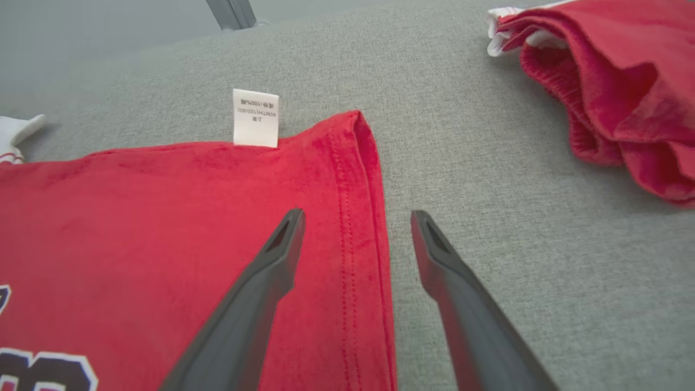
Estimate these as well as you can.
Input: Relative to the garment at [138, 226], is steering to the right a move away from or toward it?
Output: Away from.
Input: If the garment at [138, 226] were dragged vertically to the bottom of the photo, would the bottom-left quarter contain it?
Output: Yes.
